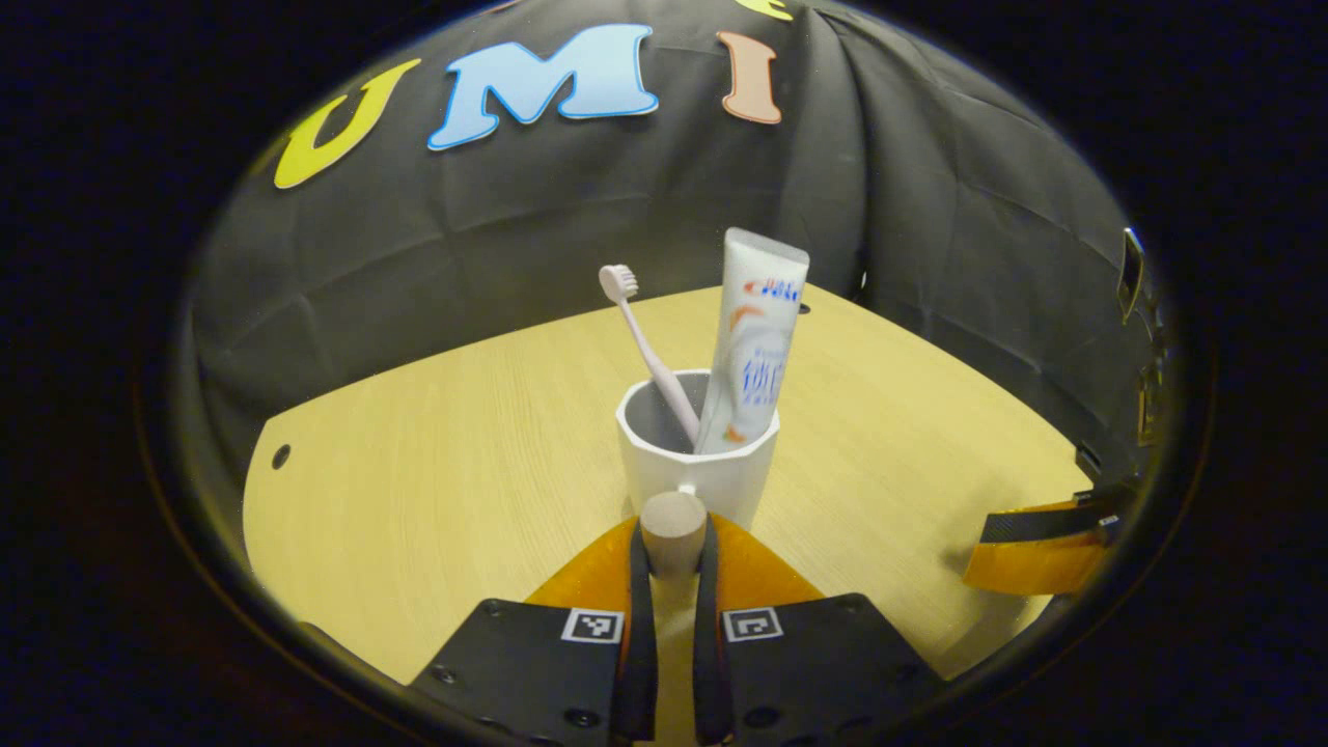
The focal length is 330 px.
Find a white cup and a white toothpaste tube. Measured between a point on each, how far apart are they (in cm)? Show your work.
White cup: at (721, 478), depth ≈ 13.2 cm
White toothpaste tube: at (768, 263), depth ≈ 11.5 cm
Difference in the image plane ≈ 9.9 cm
Depth difference = 13.2 - 11.5 = 1.7 cm
Total distance = √(difference in the image plane² + depth difference²) = √(9.9² + 1.7²) = 10.0 cm
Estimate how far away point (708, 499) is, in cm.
13.7
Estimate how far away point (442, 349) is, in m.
0.512
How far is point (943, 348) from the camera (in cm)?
61.6
